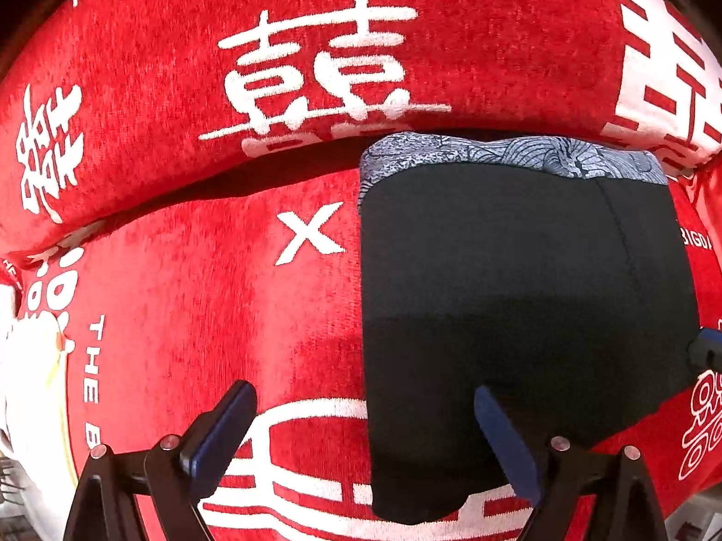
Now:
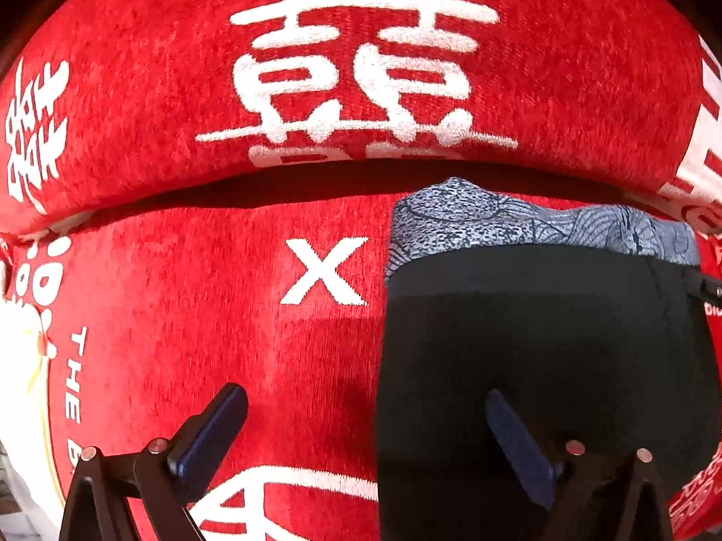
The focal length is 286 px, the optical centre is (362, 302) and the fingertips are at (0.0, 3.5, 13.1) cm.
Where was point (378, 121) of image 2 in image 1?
[336, 108]
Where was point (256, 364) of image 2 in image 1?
[258, 318]
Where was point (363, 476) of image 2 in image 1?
[354, 396]
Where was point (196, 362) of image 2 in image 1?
[205, 324]
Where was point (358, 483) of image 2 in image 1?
[351, 404]
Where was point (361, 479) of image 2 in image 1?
[352, 399]
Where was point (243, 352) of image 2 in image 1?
[245, 310]
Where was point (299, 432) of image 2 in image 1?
[297, 367]
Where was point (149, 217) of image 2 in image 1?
[158, 214]
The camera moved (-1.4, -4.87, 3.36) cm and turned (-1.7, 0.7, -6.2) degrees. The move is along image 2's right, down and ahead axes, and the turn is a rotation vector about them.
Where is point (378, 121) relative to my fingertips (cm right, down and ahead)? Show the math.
Same point in image 1: (336, 108)
Lens distortion: too large to triangulate
Depth by eye ≈ 13.8 cm
Right of the camera ≈ 0.9 cm
Down from the camera ≈ -10.2 cm
From the fingertips = (right, down, depth) - fingertips = (0.9, -10.2, 13.8) - (0.0, 3.5, 13.1) = (0.9, -13.7, 0.7) cm
Would closing now pinch that exact spot? no
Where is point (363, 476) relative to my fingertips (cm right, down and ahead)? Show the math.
Same point in image 1: (354, 396)
Lens distortion: too large to triangulate
Depth by eye ≈ 14.8 cm
Right of the camera ≈ 0.0 cm
Down from the camera ≈ 10.4 cm
From the fingertips = (right, down, depth) - fingertips = (0.0, 10.4, 14.8) - (0.0, 3.5, 13.1) = (0.0, 6.9, 1.7) cm
Would closing now pinch that exact spot? no
